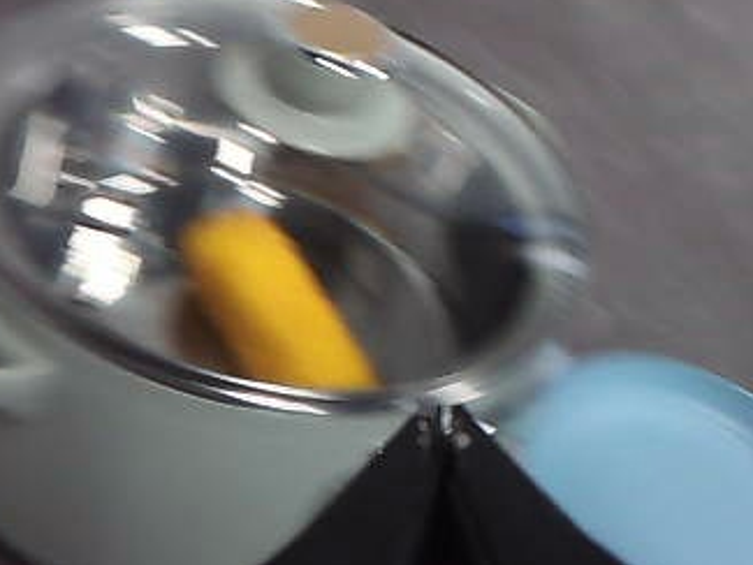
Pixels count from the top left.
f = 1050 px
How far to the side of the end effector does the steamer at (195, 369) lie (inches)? It comes to 2.7in left.
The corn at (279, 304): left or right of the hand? Left!
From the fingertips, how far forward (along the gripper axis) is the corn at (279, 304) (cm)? 25.5cm from the fingertips.
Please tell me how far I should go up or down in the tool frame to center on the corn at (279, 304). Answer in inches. Go 3.9in down.
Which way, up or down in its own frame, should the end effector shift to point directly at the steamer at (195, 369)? You'd move down.
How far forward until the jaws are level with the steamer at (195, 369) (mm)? I'd say 150mm.
